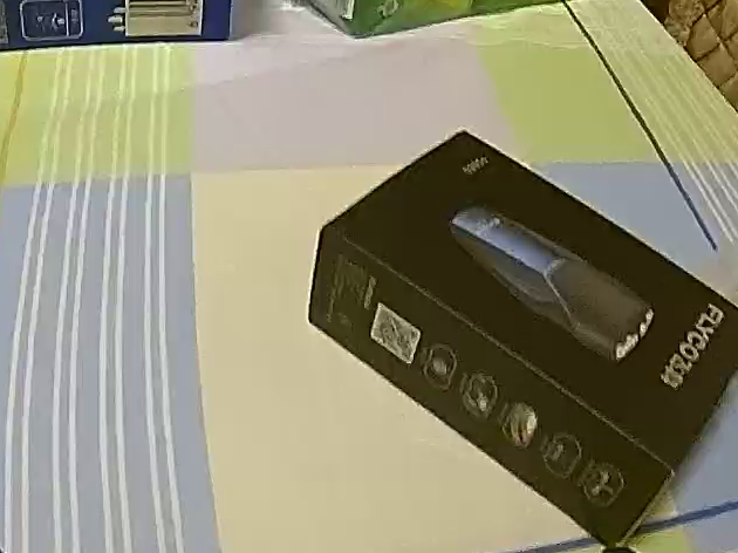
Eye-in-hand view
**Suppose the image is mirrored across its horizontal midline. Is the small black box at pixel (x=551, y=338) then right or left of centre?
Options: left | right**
right

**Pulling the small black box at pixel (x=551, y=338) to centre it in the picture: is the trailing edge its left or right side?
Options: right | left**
right

